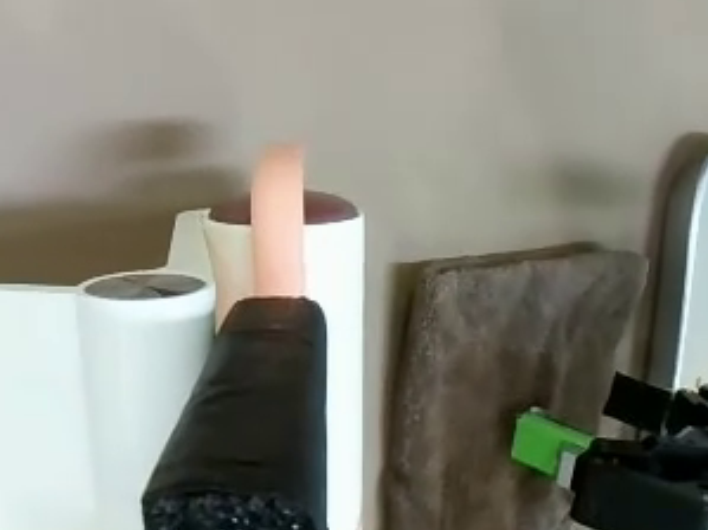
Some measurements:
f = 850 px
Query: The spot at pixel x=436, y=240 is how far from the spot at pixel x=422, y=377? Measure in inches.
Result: 2.2 in.
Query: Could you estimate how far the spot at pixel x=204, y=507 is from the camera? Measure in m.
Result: 0.091 m.
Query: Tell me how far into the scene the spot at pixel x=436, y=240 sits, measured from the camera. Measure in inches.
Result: 13.6 in.
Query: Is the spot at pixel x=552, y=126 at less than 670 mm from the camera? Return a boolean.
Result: True
